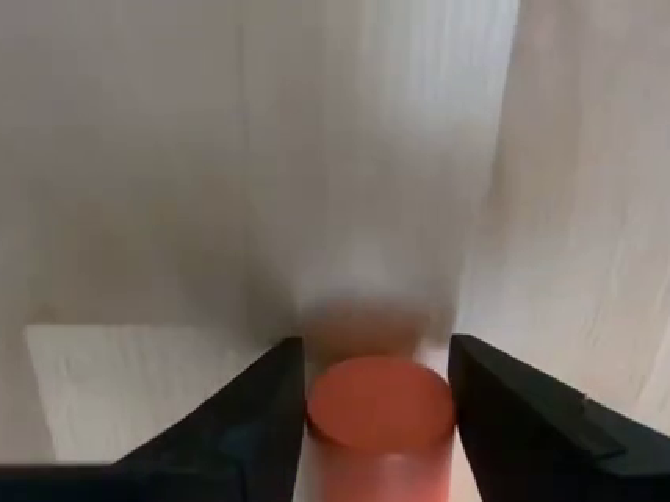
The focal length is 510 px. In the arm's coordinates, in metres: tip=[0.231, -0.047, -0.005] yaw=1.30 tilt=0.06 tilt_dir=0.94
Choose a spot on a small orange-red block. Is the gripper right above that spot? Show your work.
Small orange-red block: at (378, 410)
Where the gripper would land: (373, 368)
Gap right in the picture ≈ -0.002 m
Gap up in the picture ≈ 0.000 m
Picture right, in the arm's axes = (cos(yaw), sin(yaw)) = (cos(1.30), sin(1.30)) = (0.267, 0.964)
Picture up, in the arm's axes = (-sin(yaw), cos(yaw)) = (-0.964, 0.267)
Move = gap right × picture right + gap up × picture up = -0.002 × (0.267, 0.964) + 0.000 × (-0.964, 0.267) = (-0.001, -0.002) m
Target = tip + move = (0.231, -0.047) + (-0.001, -0.002) = (0.230, -0.049) m
Distance to move = √((-0.001)² + (-0.002)²) = 0.002 m
Lined up (within 0.02 m)? 0.002 < 0.02, so yes
